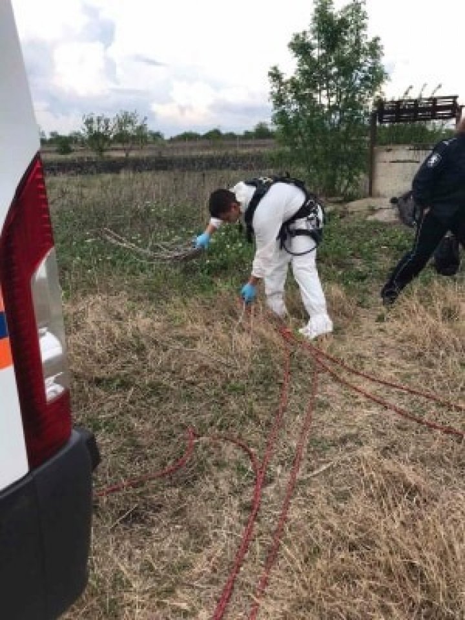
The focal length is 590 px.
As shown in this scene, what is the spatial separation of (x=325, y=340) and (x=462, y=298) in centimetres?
133

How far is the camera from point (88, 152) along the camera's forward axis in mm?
28375

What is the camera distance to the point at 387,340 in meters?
4.28

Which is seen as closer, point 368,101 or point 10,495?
point 10,495

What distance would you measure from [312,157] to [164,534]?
10045 mm

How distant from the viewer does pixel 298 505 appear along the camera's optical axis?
2.49 meters

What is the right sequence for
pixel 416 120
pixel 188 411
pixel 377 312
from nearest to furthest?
pixel 188 411, pixel 377 312, pixel 416 120

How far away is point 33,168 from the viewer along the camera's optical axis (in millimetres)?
1255

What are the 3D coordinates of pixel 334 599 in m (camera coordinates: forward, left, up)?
(1.92, -0.33, -0.94)

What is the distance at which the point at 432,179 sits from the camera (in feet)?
15.4

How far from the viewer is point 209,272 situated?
6.11 meters

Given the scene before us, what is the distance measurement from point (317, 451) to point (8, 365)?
199 cm

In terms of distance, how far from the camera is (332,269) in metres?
6.29

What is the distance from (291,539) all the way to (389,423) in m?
1.10

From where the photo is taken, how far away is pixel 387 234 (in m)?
8.03

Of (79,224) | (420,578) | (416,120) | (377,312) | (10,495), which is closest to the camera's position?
(10,495)

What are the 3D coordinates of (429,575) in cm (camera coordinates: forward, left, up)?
(192, -64, -87)

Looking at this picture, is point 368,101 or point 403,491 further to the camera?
point 368,101

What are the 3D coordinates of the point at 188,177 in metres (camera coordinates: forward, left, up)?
(11.59, 0.87, 2.60)

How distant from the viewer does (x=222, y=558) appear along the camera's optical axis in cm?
223

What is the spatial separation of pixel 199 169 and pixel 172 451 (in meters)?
11.8

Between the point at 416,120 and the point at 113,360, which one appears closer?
the point at 113,360

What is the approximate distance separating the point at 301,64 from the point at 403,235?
5267 mm
